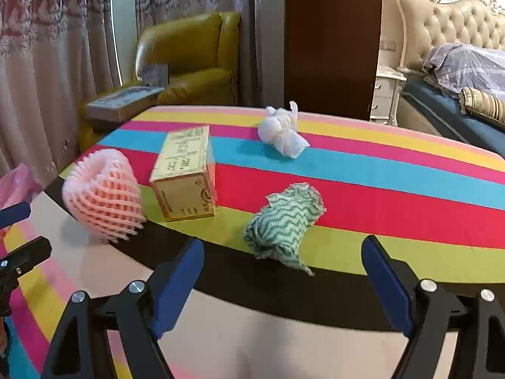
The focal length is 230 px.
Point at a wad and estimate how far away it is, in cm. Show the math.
Location: (281, 137)
Edge pixels: (260, 139), (297, 127)
Size in the image = sqrt((297 - 260)^2 + (139 - 127)^2) = 39 px
True size: about 4.8 cm
Distance from the camera = focal length * true size / size in the image = 230 * 4.8 / 39 = 28.3 cm
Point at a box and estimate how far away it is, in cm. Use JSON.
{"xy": [186, 176], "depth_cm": 17.3}
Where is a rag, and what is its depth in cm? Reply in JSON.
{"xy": [283, 228], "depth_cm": 14.6}
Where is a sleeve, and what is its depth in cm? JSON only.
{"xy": [102, 195], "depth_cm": 14.2}
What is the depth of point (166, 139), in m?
0.222
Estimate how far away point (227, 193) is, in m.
0.231
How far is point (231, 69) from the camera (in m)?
1.350
